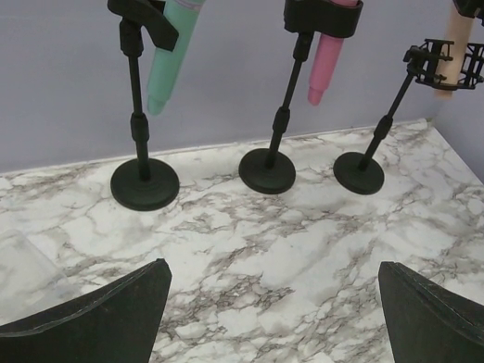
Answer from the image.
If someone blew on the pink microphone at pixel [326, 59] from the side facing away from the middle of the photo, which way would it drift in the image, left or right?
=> Left
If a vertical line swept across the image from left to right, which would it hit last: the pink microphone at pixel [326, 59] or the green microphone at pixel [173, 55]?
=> The pink microphone
